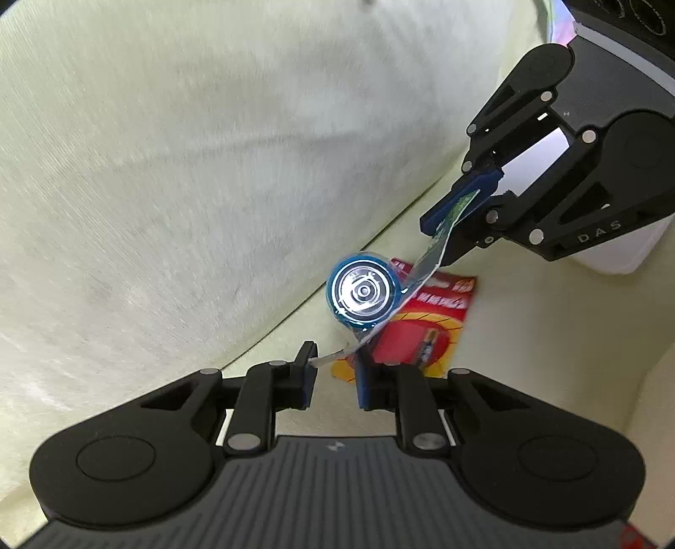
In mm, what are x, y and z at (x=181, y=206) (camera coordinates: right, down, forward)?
(-71, -32, 128)

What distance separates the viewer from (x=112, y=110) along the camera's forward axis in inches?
3.43

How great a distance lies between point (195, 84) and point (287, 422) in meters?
0.172

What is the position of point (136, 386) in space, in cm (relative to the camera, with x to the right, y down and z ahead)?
(-13.7, 7.4, 17.2)

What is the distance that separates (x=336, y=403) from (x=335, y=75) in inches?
6.71

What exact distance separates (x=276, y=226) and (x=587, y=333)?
0.181 meters

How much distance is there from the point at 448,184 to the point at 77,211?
253 mm

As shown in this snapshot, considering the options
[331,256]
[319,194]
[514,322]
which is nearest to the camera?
[514,322]

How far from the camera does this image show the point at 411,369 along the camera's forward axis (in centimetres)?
9.8

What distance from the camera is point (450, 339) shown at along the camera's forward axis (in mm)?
158

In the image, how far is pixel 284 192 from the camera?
0.159 meters

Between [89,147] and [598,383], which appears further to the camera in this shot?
[598,383]

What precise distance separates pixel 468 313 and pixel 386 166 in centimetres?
10.6

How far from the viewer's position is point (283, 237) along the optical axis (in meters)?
0.176

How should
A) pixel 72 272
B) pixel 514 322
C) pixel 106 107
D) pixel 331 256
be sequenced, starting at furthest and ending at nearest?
1. pixel 331 256
2. pixel 514 322
3. pixel 72 272
4. pixel 106 107

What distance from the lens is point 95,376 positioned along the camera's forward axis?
143 mm

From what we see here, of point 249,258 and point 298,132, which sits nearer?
point 298,132

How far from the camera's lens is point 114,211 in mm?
109

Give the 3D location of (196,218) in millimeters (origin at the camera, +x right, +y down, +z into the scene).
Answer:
(-67, -27, 136)

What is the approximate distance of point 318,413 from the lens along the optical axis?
0.519 ft

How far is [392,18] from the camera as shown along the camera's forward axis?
5.28 inches

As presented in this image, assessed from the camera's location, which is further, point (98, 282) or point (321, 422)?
point (321, 422)

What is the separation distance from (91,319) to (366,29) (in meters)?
0.209
